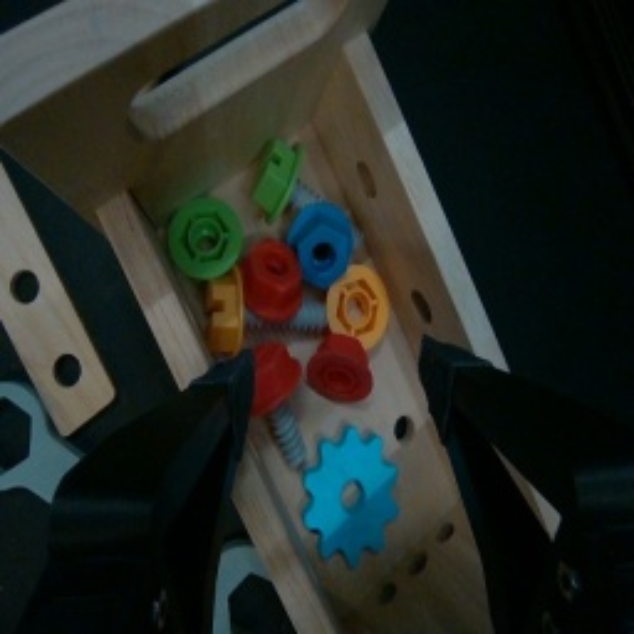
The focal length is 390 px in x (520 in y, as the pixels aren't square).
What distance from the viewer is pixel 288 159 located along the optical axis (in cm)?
18.4

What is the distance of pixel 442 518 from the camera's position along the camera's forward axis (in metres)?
0.213

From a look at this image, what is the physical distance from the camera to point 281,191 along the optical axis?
182 mm

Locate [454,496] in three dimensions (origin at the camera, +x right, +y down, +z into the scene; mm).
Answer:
(77, 75, 216)

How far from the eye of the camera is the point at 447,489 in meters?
0.214

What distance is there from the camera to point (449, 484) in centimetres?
21.5

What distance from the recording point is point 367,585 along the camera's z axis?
0.663 ft

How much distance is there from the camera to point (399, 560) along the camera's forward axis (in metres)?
0.206

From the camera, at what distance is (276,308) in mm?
179

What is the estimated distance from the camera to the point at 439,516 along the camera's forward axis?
8.38 inches
